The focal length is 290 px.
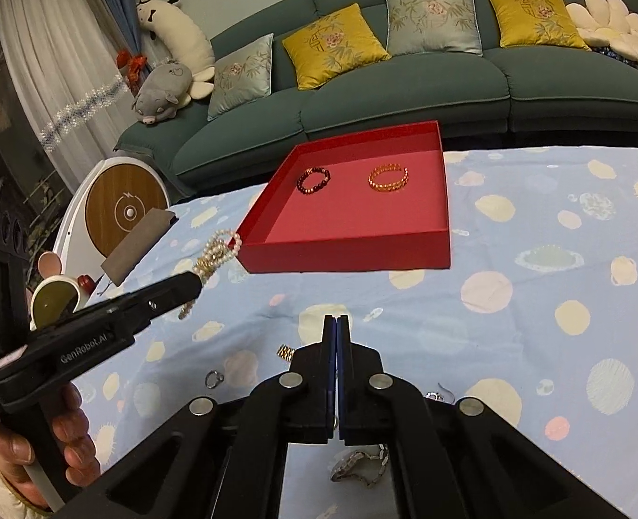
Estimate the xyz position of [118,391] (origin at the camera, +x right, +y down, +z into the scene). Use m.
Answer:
(-0.273, 0.180, 0.294)

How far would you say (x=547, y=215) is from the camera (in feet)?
0.784

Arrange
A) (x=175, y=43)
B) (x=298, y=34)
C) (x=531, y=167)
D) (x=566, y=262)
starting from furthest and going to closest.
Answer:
(x=175, y=43) > (x=298, y=34) > (x=531, y=167) > (x=566, y=262)

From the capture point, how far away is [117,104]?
4.005ft

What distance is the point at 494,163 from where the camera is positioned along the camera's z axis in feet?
1.066

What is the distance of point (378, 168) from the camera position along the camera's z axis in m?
0.402

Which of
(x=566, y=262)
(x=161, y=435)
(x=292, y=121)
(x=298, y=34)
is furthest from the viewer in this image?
(x=298, y=34)

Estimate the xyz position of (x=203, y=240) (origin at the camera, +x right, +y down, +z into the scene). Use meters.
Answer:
(-0.195, -0.030, 0.464)

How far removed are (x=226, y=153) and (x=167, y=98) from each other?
0.490m

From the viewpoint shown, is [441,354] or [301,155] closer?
[441,354]

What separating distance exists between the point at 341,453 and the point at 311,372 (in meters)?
0.139

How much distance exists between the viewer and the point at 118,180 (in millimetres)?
1008

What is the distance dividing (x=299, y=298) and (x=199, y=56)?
188.9cm

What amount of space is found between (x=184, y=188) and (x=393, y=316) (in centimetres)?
135.7

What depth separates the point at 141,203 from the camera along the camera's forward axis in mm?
1123

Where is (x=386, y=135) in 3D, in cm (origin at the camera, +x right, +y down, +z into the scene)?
(10.1, -18.8, 40.5)

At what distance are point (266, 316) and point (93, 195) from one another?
3.625 ft

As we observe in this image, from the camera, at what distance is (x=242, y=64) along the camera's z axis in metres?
1.179

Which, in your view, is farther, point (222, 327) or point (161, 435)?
point (222, 327)

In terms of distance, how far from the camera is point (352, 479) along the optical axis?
6.33 inches

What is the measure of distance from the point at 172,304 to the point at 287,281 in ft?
0.577

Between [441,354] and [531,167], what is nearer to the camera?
[441,354]

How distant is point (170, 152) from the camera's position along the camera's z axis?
1.216 metres
